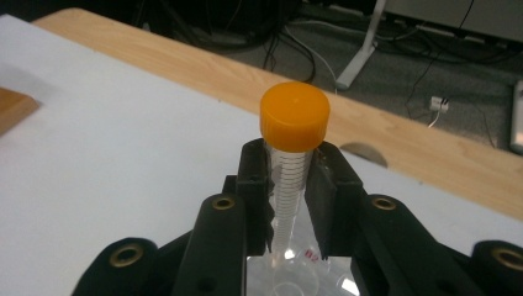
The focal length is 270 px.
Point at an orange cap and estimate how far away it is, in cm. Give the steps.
Pixel: (295, 107)
Opposite edges: (294, 82), (294, 152)
Span in the image = 152 - 82 = 70 px
Physical span: about 1.8 cm
Depth = focal length * physical span / span in the image = 270 * 1.8 / 70 = 6.9 cm
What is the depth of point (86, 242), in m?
0.183
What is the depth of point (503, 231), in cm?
19.2
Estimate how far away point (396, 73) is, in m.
1.407
